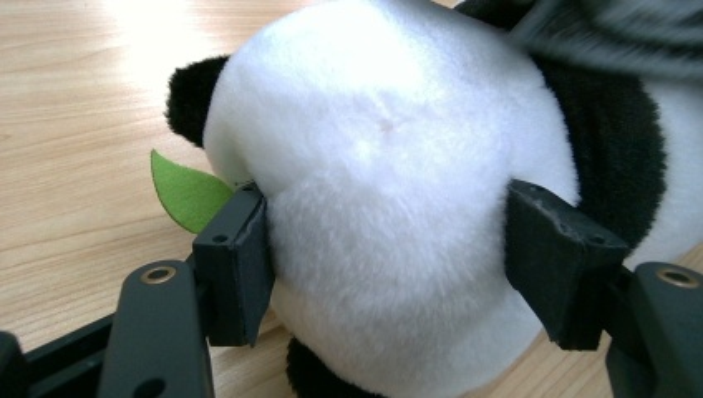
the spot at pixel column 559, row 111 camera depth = 115mm
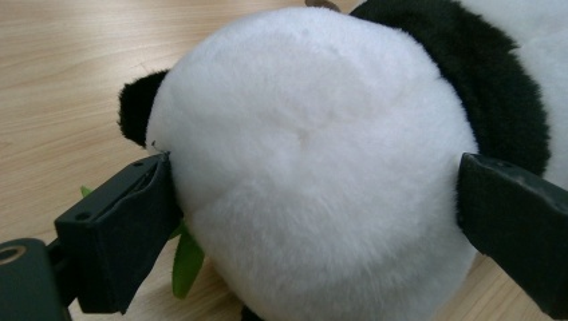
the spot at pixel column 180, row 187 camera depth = 86mm
